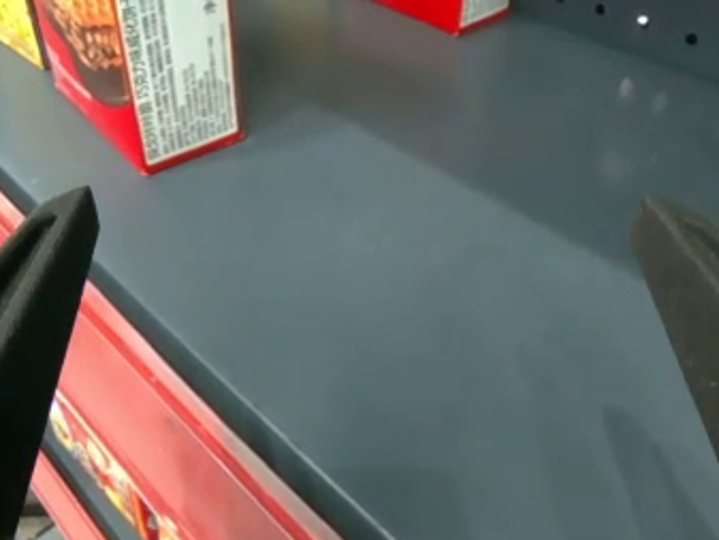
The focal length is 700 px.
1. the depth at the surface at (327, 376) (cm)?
23.0
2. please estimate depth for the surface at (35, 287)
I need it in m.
0.095
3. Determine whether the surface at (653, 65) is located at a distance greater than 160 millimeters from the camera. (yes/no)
Yes.
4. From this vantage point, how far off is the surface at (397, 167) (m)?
0.309
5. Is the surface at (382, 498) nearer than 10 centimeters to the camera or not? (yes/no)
No.
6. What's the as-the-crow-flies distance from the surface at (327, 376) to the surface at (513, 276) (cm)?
8.3
